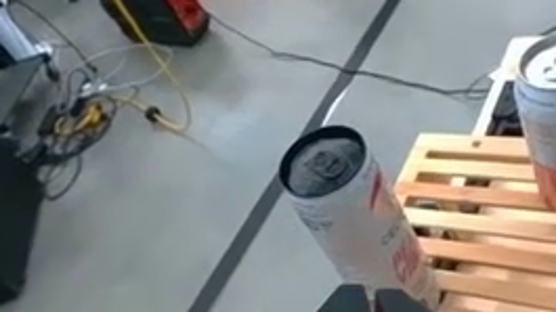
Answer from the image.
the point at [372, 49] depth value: 255 cm
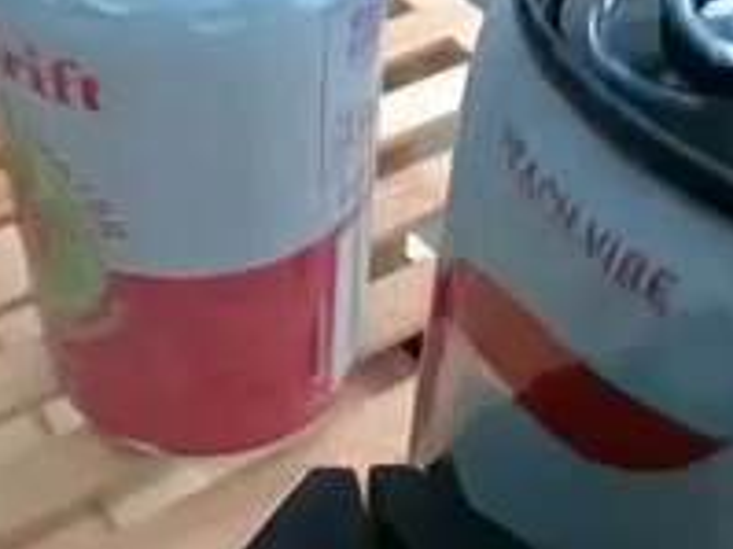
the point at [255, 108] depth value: 17 cm
